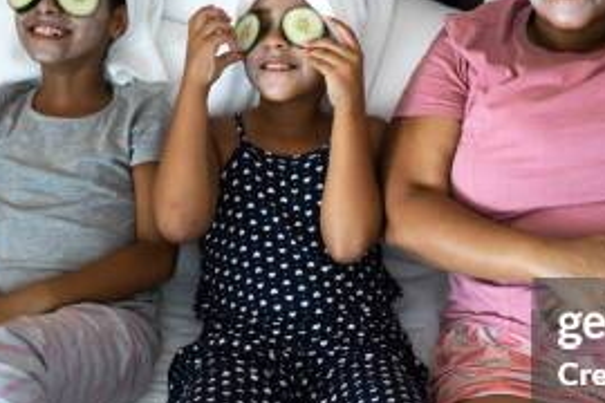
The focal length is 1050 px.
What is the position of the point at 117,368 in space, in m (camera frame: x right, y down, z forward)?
(-0.26, 0.24, 1.54)

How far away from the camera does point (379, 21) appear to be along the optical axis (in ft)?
5.88

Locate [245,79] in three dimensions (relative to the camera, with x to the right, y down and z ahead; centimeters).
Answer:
(-10, -21, 179)

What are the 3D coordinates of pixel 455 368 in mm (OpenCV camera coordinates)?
(223, 242, 1506)

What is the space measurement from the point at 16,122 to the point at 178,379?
53 cm

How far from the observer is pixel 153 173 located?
169 cm

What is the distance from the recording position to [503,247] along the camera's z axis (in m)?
1.47

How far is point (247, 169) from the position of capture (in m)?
1.67

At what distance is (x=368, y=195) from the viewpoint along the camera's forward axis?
156cm

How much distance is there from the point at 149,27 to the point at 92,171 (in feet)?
0.91

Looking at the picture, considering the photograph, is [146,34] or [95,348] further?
[146,34]

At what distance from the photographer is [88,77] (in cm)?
177

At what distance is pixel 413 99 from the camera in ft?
5.38

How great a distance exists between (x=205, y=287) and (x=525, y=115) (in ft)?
1.87

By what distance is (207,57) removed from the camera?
5.28ft

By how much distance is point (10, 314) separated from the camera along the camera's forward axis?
5.20ft

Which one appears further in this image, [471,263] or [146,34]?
[146,34]

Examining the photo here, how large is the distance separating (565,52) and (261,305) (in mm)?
618

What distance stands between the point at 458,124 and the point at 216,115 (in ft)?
1.41

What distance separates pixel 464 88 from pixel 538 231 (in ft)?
0.86
